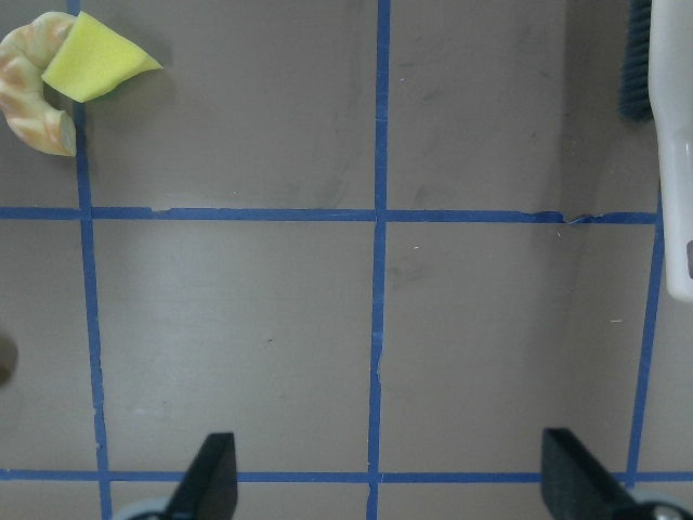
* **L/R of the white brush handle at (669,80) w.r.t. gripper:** Right.
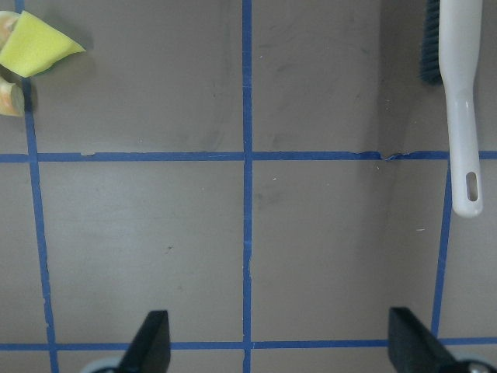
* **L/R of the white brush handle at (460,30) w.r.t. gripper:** Right.
